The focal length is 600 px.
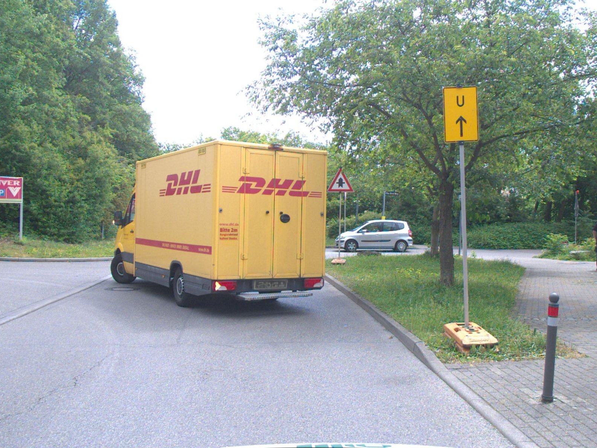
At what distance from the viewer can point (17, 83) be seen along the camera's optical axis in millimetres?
21080

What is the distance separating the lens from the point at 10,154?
2082 centimetres

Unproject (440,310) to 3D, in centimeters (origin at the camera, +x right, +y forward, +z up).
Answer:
(209, 885, -122)

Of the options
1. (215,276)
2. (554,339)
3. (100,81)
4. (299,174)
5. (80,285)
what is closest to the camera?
(554,339)

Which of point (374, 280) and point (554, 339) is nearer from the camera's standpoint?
point (554, 339)

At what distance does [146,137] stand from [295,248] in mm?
24296

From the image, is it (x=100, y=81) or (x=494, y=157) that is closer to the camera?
(x=494, y=157)

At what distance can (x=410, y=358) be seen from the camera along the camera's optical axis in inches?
269

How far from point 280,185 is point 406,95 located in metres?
3.27

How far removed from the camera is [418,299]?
10057 millimetres

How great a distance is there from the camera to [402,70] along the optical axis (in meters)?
9.19

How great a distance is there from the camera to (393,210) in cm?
3738

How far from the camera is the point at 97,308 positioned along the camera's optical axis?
34.3 ft

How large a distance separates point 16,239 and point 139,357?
15.8 metres

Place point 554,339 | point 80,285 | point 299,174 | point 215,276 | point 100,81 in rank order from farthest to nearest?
point 100,81 > point 80,285 > point 299,174 > point 215,276 > point 554,339

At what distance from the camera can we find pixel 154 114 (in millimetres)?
37141

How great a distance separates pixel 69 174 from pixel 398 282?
14.8m

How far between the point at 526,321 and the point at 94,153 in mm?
18631

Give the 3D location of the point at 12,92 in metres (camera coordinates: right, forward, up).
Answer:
(-9.94, 21.15, 4.36)

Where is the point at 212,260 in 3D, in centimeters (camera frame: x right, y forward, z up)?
(-132, 930, -54)

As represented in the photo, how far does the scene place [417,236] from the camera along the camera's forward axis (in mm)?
34875

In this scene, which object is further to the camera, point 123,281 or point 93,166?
point 93,166

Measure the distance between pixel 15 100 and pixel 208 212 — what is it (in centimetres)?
1368
